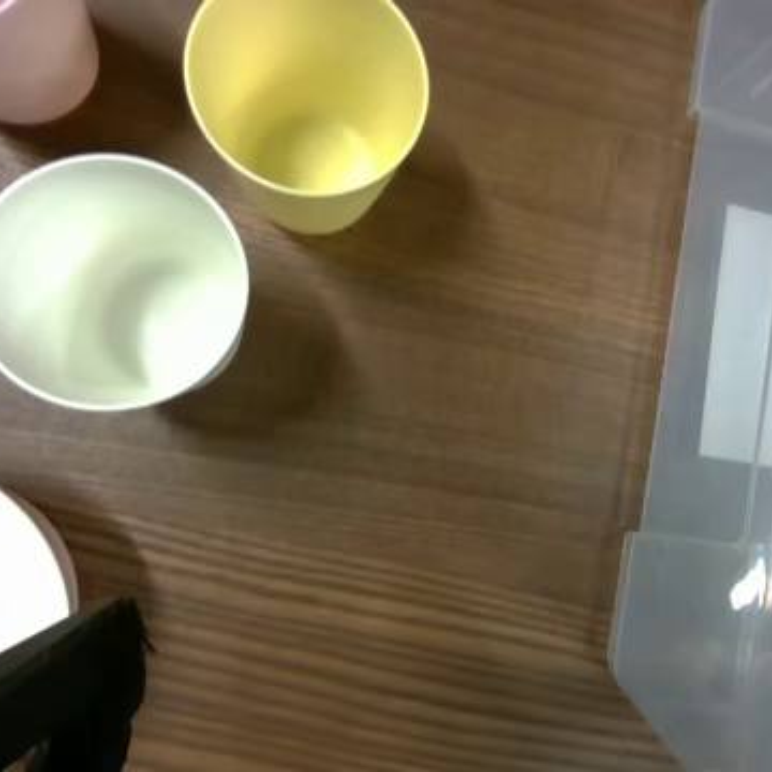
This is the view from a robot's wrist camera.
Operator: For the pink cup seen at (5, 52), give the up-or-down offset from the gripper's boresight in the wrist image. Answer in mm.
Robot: Roughly 71 millimeters up.
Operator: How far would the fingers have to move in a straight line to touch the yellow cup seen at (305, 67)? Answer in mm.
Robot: 246 millimeters away.
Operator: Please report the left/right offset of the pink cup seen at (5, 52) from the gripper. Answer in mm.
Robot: Approximately 151 millimeters to the left.
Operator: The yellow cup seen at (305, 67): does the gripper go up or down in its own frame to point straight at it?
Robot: Move up.
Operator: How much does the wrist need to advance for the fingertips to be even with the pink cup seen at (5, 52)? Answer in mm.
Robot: Around 173 millimeters to go.
